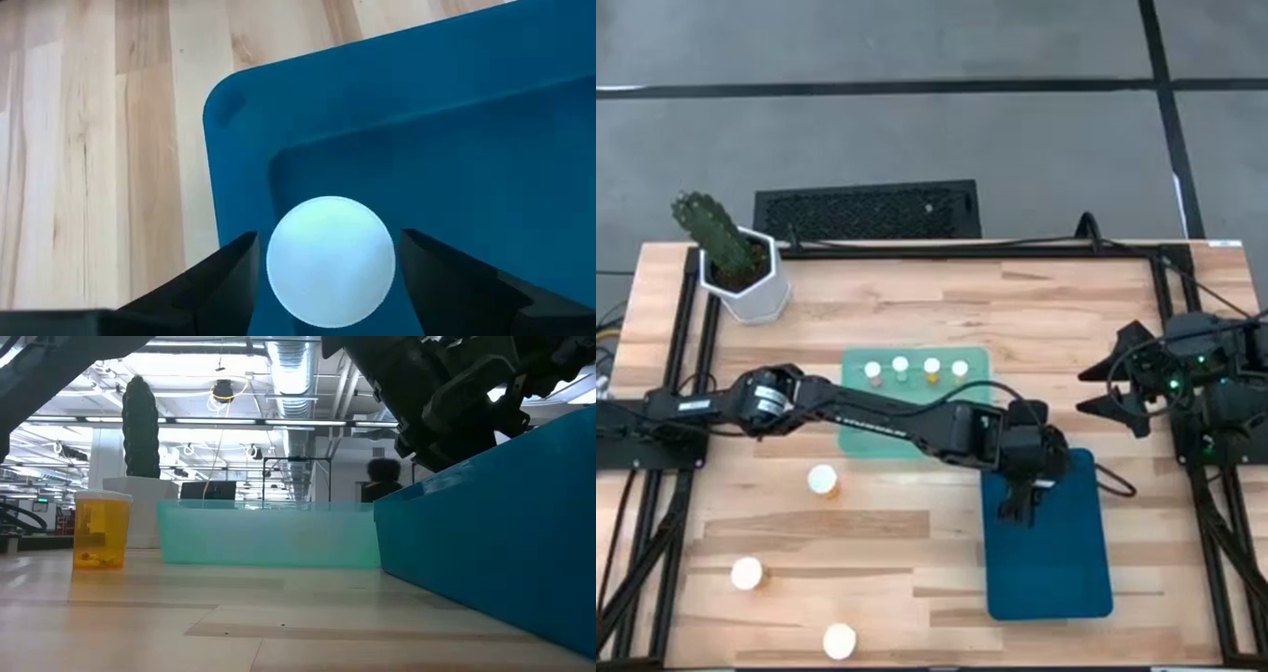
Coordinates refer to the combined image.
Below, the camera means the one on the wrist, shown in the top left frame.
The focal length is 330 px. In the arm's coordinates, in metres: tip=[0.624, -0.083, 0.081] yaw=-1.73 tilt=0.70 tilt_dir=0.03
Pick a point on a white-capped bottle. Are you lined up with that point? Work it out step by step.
White-capped bottle: at (330, 260)
Going straight down, the gripper lands at: (328, 247)
Offset right in the picture ≈ 0.001 m
Offset up in the picture ≈ -0.004 m
Picture right, in the arm's axes = (cos(yaw), sin(yaw)) = (cos(-1.73), sin(-1.73)) = (-0.159, -0.987)
Picture up, in the arm's axes = (-sin(yaw), cos(yaw)) = (0.987, -0.159)
Move = offset right * picture right + offset up * picture up = 0.001 * (-0.159, -0.987) + (-0.004) * (0.987, -0.159) = (-0.004, 0.000) m
New position = tip + move = (0.624, -0.083) + (-0.004, 0.000) = (0.620, -0.083) m
Length of the move = sqrt((-0.004)^2 + 0.000^2) = 0.004 m
Lined up (within 0.02 m)? 0.004 < 0.02, so yes
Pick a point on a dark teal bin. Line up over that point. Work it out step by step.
Dark teal bin: at (458, 134)
Going straight down, the gripper lands at: (328, 247)
Offset right in the picture ≈ 0.073 m
Offset up in the picture ≈ 0.075 m
Picture right, in the arm's axes = (cos(yaw), sin(yaw)) = (cos(-1.73), sin(-1.73)) = (-0.159, -0.987)
Picture up, in the arm's axes = (-sin(yaw), cos(yaw)) = (0.987, -0.159)
Move = offset right * picture right + offset up * picture up = 0.073 * (-0.159, -0.987) + 0.075 * (0.987, -0.159) = (0.062, -0.084) m
New position = tip + move = (0.624, -0.083) + (0.062, -0.084) = (0.686, -0.167) m
Length of the move = sqrt(0.062^2 + (-0.084)^2) = 0.104 m
Lined up before the move (within 0.02 m)? 0.104 >= 0.02, so no
